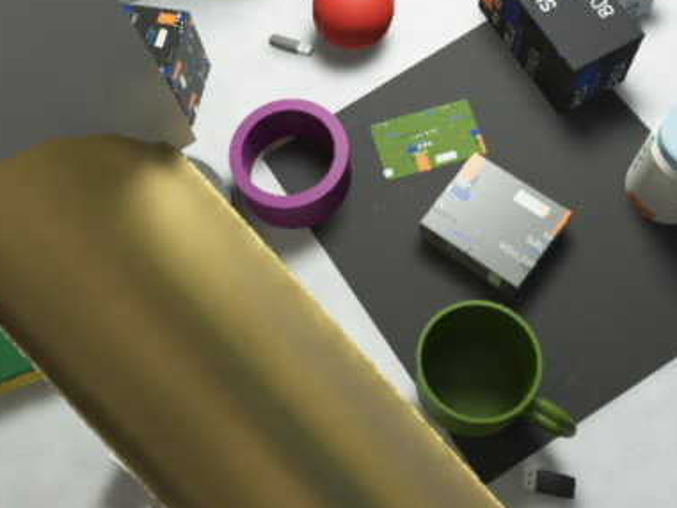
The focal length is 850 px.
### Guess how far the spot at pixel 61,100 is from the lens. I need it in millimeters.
217

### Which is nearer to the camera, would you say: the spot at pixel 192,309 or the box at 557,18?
spot at pixel 192,309

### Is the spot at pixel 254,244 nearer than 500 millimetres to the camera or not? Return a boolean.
True

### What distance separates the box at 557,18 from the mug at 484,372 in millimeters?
280

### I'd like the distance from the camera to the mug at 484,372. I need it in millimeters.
652

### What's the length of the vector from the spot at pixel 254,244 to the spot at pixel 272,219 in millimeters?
441

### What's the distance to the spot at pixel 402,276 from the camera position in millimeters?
684

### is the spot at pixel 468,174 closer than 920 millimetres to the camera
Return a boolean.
True

